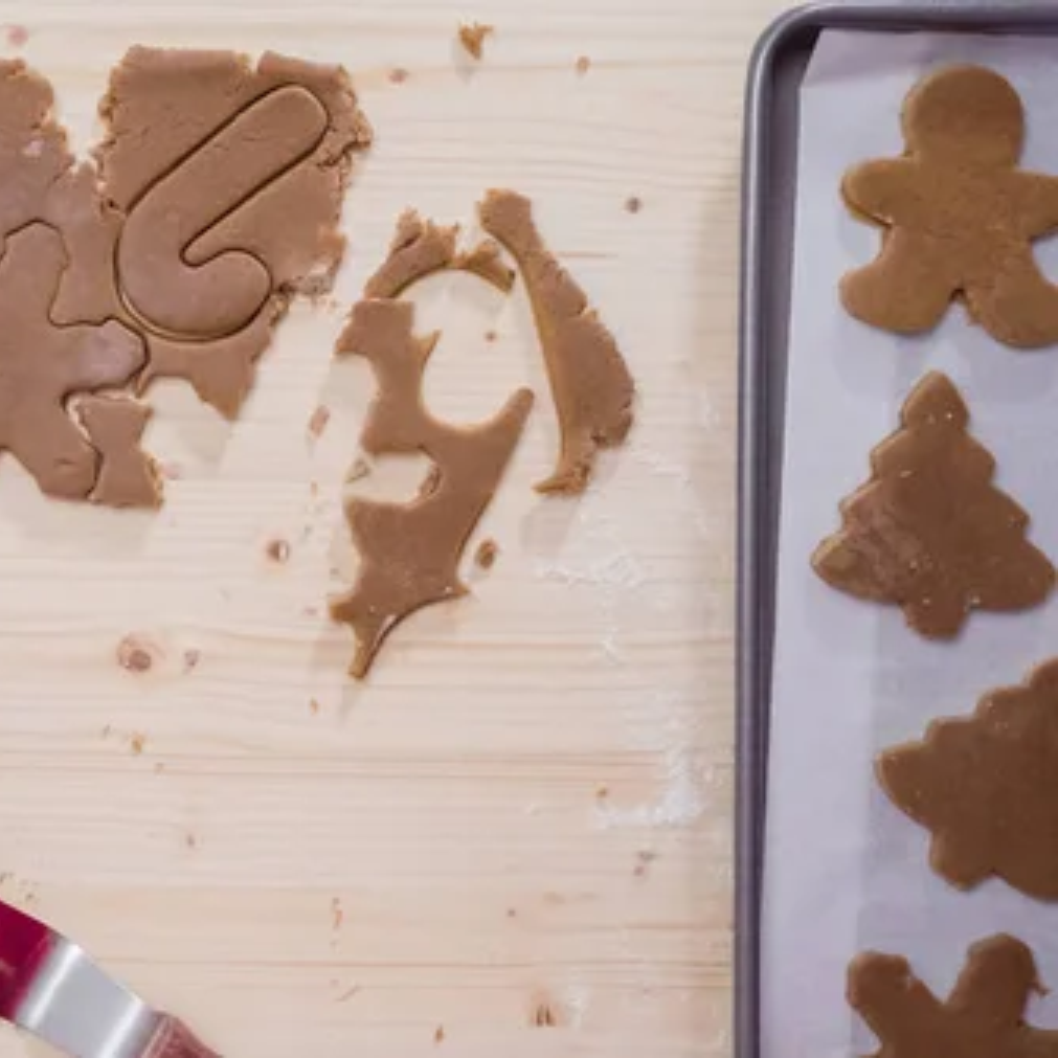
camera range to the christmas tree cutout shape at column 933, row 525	102.7 centimeters
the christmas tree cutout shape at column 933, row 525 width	8.3 centimeters
